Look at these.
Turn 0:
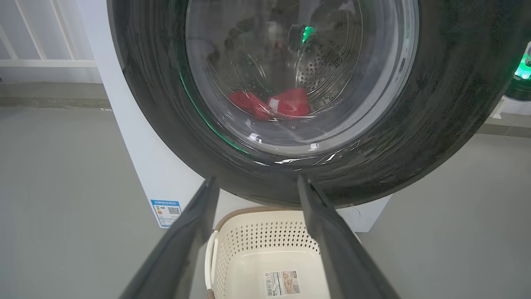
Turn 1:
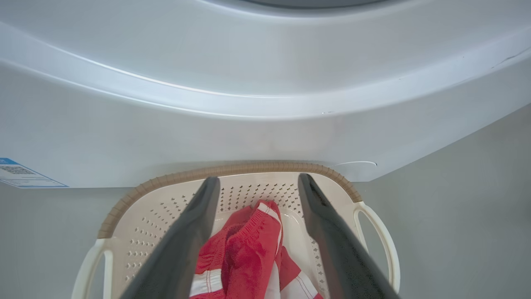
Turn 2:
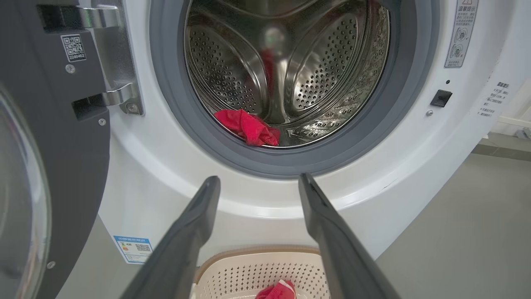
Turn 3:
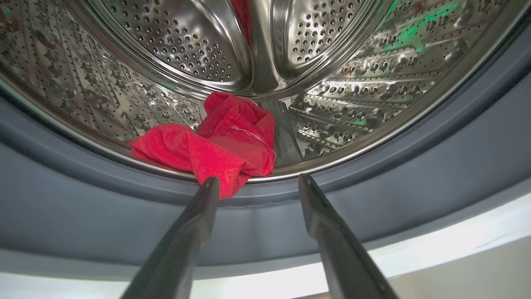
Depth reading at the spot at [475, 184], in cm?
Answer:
12.0 cm
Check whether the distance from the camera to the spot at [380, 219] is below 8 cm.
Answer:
no
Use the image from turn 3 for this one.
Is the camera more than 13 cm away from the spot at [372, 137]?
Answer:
yes
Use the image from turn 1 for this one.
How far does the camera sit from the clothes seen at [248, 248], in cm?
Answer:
24.8 cm
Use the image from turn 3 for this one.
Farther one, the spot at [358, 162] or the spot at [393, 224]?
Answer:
the spot at [358, 162]
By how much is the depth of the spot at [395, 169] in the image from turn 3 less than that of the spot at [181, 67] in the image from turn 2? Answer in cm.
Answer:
5.9 cm
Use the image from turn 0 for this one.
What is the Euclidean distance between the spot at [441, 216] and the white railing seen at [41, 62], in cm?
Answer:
180.6 cm
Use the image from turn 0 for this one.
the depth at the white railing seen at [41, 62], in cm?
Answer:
95.3 cm
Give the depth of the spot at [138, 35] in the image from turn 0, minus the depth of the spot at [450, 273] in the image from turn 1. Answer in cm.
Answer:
-11.1 cm
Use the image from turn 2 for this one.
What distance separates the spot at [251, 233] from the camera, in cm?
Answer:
37.8 cm
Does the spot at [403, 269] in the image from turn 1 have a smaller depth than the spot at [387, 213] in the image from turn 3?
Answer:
no
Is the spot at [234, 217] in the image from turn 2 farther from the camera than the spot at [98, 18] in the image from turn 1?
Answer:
yes
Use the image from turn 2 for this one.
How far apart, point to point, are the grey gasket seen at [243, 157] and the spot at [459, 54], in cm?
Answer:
29.4 cm
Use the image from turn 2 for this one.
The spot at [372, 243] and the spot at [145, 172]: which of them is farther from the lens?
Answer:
the spot at [372, 243]
